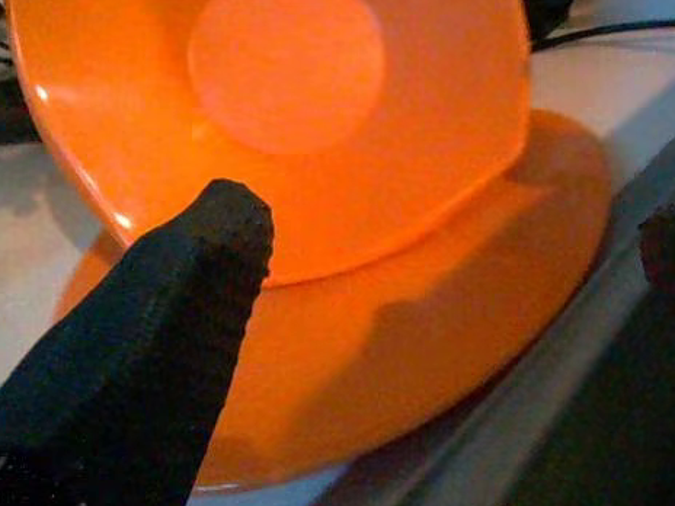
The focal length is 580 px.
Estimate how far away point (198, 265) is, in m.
0.071
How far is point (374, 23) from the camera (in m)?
0.256
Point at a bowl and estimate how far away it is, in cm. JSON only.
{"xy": [272, 47], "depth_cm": 25.6}
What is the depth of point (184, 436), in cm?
6.8
